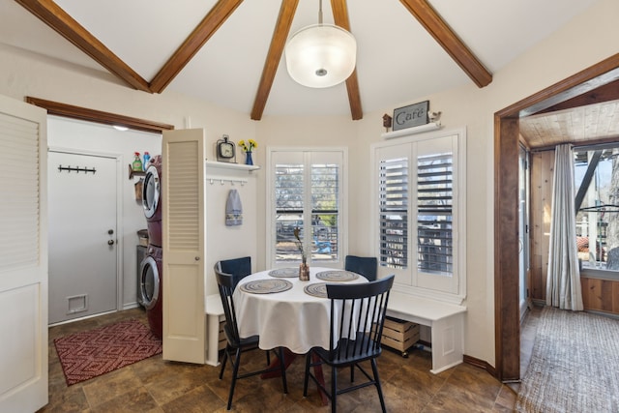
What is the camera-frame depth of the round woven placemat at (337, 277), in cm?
252.8
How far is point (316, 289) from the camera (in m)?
2.133
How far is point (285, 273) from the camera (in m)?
2.643
